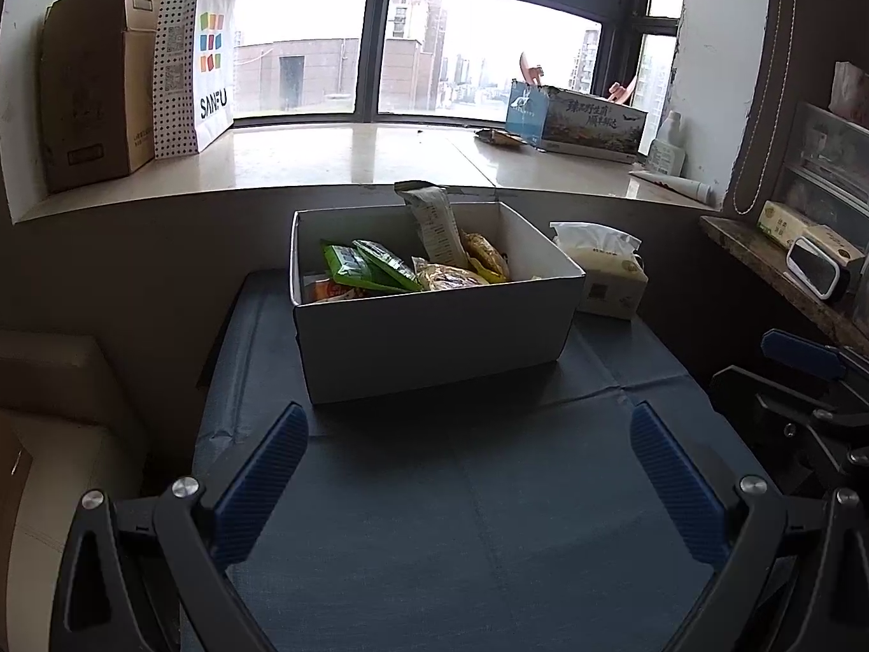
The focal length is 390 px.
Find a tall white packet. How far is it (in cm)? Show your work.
Location: (438, 226)
Endpoints: (418, 232), (453, 214)
Span in the image = √((453 - 418)² + (232 - 214)²) = 39 px
Physical span ≈ 5.0 cm
Distance = focal length × physical span / span in the image = 390 × 5.0 / 39 = 50.0 cm
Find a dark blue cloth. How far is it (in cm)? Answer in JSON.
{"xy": [479, 517], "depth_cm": 28.0}
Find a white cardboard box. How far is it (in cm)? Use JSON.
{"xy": [434, 339], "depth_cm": 36.3}
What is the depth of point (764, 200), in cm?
71.5
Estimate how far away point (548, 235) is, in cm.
64.9
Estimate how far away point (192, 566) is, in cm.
4.2
